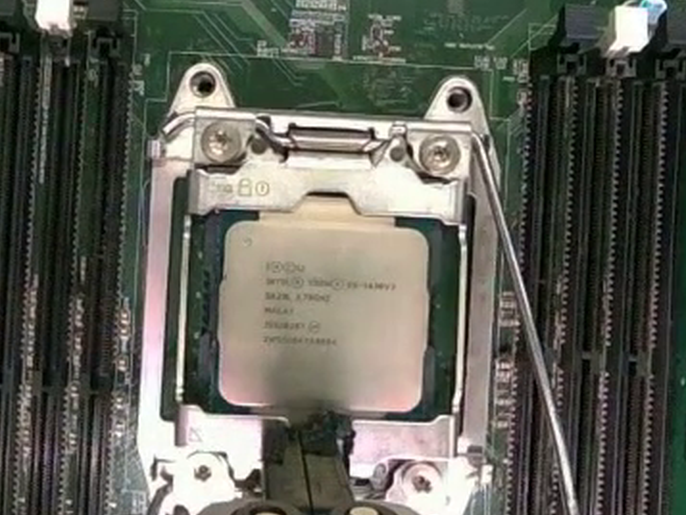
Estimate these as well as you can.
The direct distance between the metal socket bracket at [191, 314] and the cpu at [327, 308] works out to three centimetres.
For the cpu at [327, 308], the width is four centimetres.
